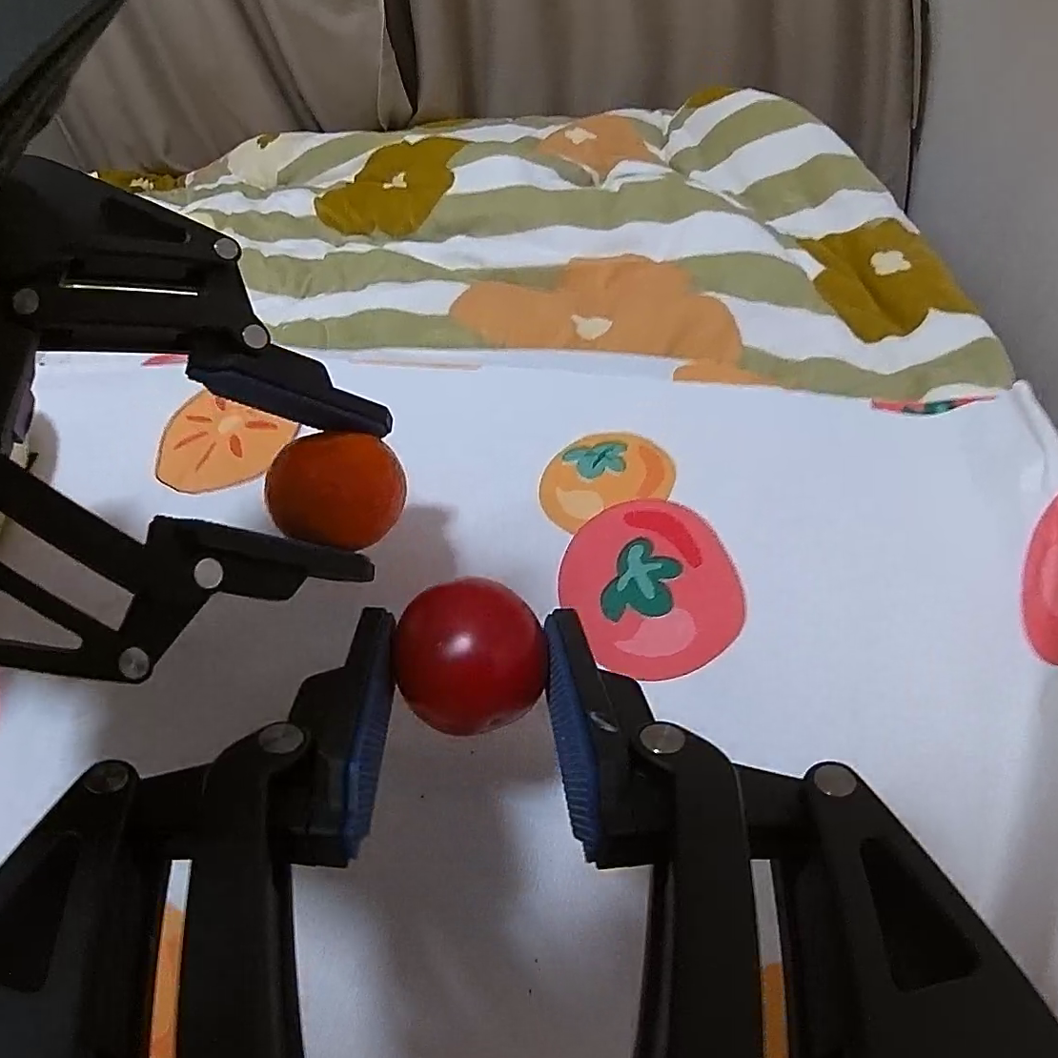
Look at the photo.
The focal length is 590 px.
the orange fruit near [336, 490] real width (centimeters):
4
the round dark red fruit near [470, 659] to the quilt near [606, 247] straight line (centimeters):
60
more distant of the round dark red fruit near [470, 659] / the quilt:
quilt
